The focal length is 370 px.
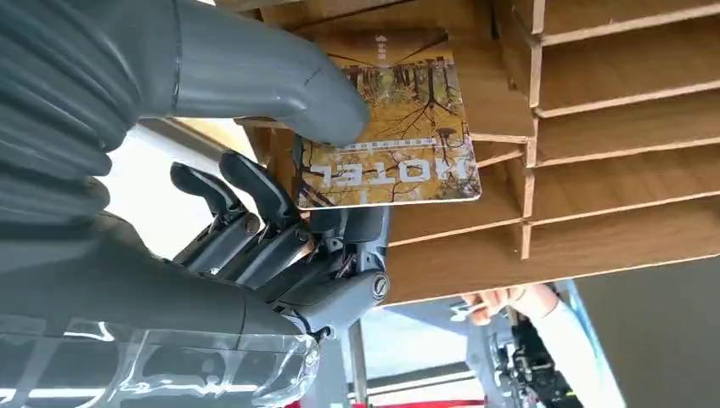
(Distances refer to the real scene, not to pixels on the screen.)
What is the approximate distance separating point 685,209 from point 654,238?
2.4 cm

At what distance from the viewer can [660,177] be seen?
0.570 feet

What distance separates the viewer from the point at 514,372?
1.957m

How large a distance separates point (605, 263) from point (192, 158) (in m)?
0.265

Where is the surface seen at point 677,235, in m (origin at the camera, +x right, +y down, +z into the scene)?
(0.163, 0.014, 0.186)

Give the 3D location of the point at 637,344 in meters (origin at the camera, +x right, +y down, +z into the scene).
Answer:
(0.183, 0.091, 0.240)

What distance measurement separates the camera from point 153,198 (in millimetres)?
291

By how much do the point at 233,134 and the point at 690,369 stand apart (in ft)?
1.105

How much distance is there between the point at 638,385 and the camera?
0.225 meters

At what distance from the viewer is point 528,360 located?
6.391 feet

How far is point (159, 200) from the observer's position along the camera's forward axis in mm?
293

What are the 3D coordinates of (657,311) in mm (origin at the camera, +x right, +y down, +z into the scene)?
(203, 71, 248)

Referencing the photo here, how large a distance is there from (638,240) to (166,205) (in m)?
0.325

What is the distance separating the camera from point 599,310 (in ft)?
0.880

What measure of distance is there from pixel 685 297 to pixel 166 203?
387 mm

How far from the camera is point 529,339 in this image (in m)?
2.014

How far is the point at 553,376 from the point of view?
184.2 centimetres
